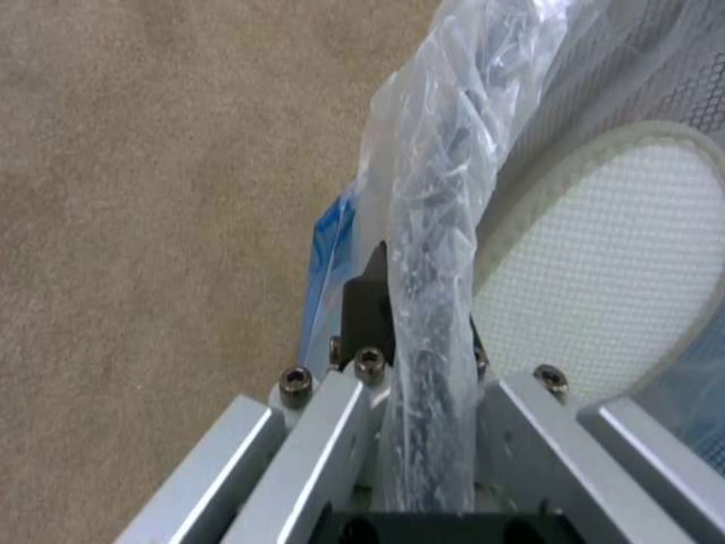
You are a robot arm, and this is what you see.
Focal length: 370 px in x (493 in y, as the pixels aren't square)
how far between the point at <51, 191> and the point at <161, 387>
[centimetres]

18.6 cm

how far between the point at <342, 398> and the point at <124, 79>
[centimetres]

46.9 cm

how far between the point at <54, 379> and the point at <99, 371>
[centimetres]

3.4 cm

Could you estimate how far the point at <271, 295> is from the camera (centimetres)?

41.8 cm

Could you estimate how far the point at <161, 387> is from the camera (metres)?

0.358 m

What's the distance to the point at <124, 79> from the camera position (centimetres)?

41.9 cm

